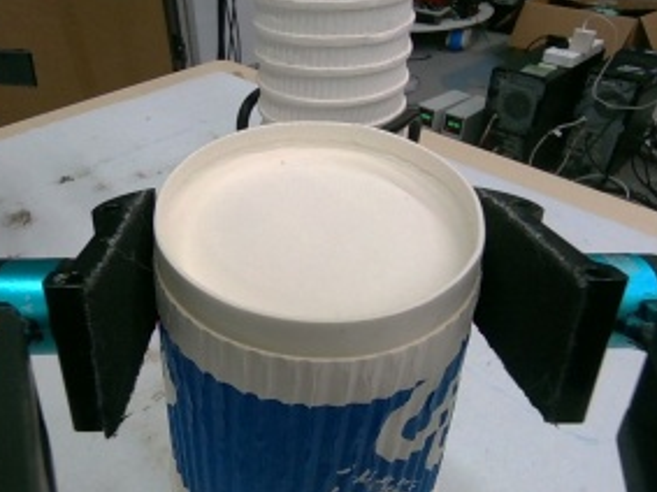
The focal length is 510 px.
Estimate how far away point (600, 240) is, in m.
0.368
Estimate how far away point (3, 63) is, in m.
0.342
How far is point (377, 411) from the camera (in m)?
0.080
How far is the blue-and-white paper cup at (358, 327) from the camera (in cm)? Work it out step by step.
True size ≈ 5.3 cm
Endpoints: (161, 327), (470, 327)
Size in pixels = 470 − 161 = 309 px
Distance from the camera = focal length × true size ÷ size in pixels = 510 × 5.3 ÷ 309 = 8.7 cm
